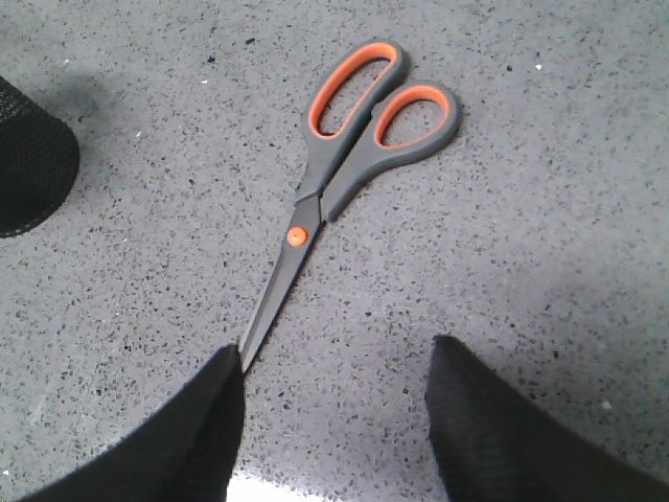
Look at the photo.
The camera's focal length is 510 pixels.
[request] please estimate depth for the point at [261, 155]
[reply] Roughly 29.0 centimeters.
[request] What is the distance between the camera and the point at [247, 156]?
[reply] About 29.1 centimeters from the camera.
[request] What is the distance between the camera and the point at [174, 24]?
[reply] Somewhere near 33.5 centimeters.
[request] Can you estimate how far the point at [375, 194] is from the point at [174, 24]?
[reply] Roughly 18.3 centimeters.
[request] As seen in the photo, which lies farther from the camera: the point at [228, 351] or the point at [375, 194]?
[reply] The point at [375, 194] is further.
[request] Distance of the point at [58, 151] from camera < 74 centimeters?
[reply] yes
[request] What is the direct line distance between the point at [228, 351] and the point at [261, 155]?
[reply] 19.5 centimeters
